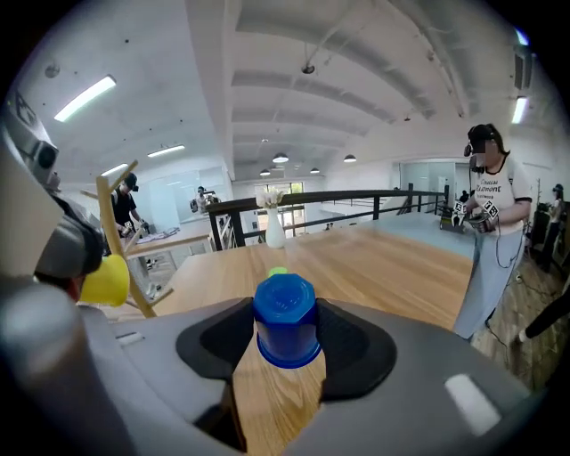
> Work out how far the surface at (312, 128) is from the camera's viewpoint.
I'd estimate 448.5cm.
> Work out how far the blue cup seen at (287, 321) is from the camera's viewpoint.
I'd estimate 8.1cm.
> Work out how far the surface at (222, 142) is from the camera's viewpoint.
I'd estimate 211.5cm.
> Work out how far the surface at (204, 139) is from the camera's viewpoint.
I'd estimate 386.4cm.
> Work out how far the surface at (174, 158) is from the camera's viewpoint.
I'd estimate 375.4cm.
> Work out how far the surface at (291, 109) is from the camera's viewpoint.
I'd estimate 333.9cm.
